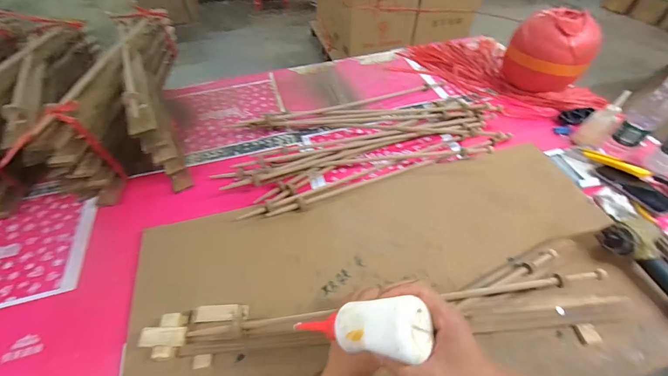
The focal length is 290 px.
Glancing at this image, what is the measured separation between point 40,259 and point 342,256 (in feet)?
2.057

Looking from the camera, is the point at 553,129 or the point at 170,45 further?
the point at 170,45

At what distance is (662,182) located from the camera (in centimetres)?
65.8

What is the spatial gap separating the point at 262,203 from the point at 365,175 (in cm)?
26.6

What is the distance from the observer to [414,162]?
0.760 metres

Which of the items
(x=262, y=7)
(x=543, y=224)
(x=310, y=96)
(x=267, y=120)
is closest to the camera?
(x=543, y=224)

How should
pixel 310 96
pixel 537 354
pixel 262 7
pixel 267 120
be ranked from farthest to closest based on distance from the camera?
pixel 262 7
pixel 310 96
pixel 267 120
pixel 537 354

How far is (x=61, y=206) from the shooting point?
668 mm

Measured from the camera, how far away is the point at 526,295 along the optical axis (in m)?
0.523

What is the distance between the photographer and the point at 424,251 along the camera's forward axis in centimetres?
59.2

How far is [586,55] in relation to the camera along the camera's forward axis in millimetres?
774

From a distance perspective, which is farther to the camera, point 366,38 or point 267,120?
point 366,38

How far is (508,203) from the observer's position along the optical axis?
653 mm

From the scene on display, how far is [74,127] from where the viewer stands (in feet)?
1.867

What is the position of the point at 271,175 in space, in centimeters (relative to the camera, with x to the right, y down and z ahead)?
(-14.7, -2.9, 67.8)

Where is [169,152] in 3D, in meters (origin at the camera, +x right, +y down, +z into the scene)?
(-0.360, -0.078, 0.631)

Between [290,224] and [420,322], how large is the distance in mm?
389

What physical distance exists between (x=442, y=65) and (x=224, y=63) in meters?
1.883

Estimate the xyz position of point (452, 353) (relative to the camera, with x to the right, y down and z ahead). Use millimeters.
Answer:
(119, 166, 289)

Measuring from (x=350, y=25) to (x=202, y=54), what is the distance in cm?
121.3

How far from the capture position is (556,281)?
47.9 cm

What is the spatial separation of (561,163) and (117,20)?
4.370 ft

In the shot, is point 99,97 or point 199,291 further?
point 99,97
